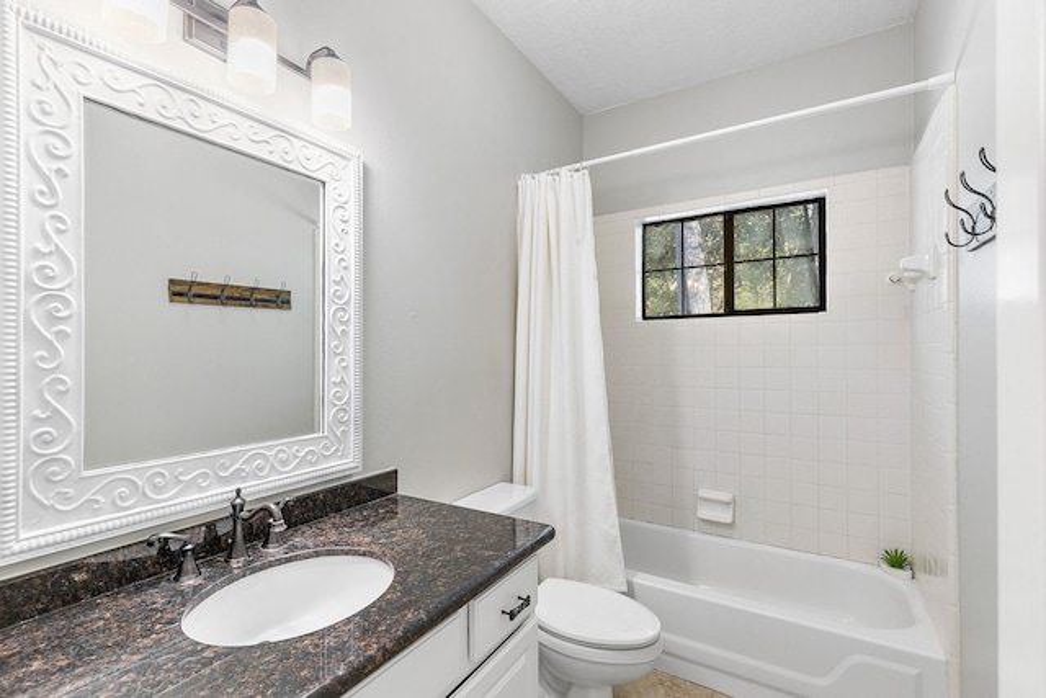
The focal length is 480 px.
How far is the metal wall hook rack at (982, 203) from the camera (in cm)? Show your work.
Edges: (980, 147), (981, 247)
Real size ~ 24.5 cm
Size in the image = sqrt((981 - 980)**2 + (247 - 147)**2) = 100 px
Distance from the camera = focal length * real size / size in the image = 480 * 24.5 / 100 = 117.6 cm
